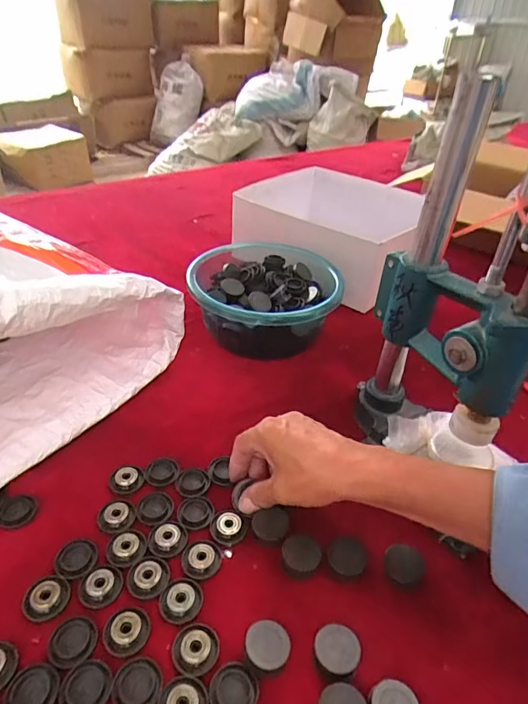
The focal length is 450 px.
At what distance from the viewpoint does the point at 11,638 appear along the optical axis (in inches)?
12.96

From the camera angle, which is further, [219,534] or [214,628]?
[219,534]

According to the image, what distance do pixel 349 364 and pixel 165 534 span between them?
0.338 meters

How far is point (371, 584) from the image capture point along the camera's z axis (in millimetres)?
376

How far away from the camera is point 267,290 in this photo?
0.634 metres

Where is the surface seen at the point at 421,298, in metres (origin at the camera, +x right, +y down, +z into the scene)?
(0.142, -0.049, 0.404)

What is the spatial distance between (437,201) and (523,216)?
73 mm

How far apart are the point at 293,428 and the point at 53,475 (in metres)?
0.246

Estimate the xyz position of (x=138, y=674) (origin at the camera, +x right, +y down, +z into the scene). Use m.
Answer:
(-0.087, 0.224, 0.310)

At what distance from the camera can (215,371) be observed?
58.7 cm

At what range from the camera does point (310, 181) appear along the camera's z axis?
2.933 ft

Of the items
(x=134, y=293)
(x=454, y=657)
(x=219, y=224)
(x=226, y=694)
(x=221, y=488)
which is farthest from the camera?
(x=219, y=224)

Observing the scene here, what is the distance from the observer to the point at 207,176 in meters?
1.200

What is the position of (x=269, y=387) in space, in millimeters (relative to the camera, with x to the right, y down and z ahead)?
(6, 44, 555)

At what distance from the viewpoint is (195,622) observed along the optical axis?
0.341 meters

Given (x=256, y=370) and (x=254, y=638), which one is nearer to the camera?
(x=254, y=638)

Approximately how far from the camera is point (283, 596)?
1.176 feet

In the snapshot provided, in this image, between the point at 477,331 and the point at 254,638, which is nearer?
the point at 254,638

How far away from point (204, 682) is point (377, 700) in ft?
0.386

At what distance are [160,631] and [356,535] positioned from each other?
7.20 inches

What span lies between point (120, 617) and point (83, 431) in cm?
20.0

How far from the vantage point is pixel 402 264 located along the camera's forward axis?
412 mm

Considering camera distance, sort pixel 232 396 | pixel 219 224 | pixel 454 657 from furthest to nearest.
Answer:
pixel 219 224 → pixel 232 396 → pixel 454 657
